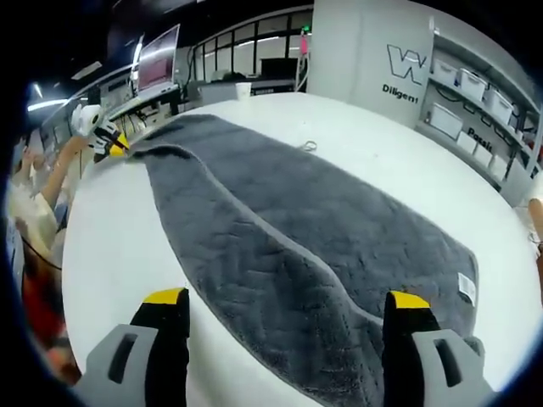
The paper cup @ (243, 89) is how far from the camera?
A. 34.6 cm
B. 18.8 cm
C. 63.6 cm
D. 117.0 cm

C

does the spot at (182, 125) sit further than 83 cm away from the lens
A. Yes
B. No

B

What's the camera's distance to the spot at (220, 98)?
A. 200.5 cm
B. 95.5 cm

A

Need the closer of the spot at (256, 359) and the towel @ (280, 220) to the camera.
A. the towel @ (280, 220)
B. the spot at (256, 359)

B

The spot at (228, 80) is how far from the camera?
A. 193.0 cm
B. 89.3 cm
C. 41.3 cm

A

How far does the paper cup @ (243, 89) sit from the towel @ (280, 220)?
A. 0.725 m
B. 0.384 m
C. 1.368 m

A

